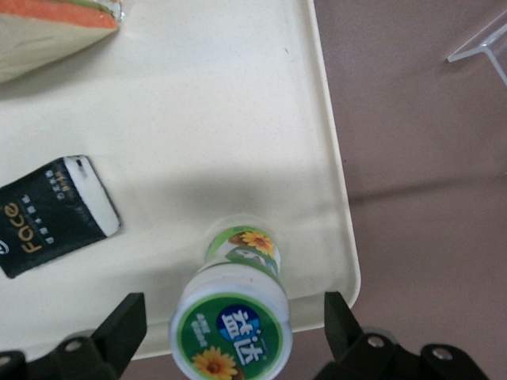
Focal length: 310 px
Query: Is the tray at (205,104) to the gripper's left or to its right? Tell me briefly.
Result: From what I can see, left.
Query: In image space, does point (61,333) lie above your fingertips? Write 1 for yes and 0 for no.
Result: 0.
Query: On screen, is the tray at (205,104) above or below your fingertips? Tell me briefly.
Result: The tray at (205,104) appears above the fingertips in the camera image.
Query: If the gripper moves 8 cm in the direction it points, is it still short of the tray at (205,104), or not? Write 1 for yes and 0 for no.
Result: 0
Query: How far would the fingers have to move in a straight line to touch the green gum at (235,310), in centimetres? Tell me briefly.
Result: 3.0 cm, roughly.
